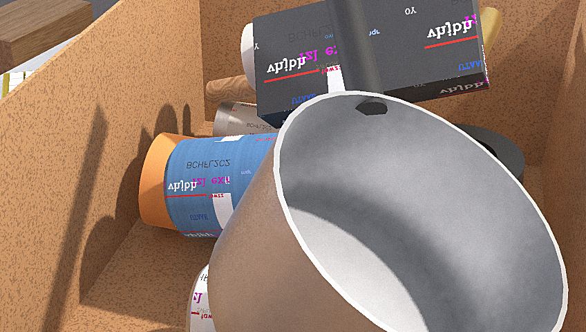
Prompt: What's the distance to pixel x=471, y=291 from the camera position?
Response: 46 centimeters from the camera.

Prompt: What's the distance to pixel x=441, y=270 from the camera position?
Response: 49 centimeters from the camera.

Prompt: What's the distance to pixel x=558, y=112 from the camera position?
Response: 77 centimeters from the camera.

Prompt: What's the distance to pixel x=86, y=10 from the camera position?
Response: 228 centimeters from the camera.

Prompt: What's the distance to the box near x=402, y=44 from the camera position?
Response: 59 centimeters from the camera.

Prompt: What's the distance to pixel x=14, y=283 from the camera position?
Response: 54 centimeters from the camera.

Prompt: How far back from the lens is pixel x=576, y=236?
Response: I'd say 59 centimeters.

